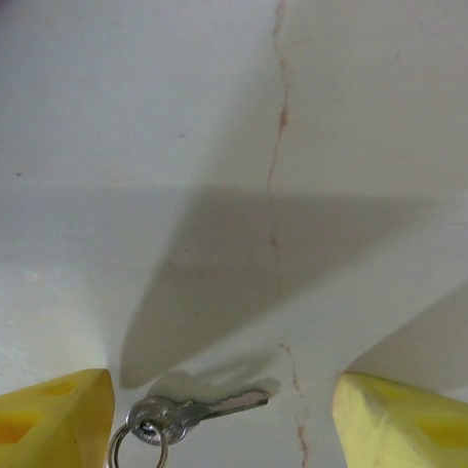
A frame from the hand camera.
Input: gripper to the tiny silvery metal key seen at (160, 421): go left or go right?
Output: Left.
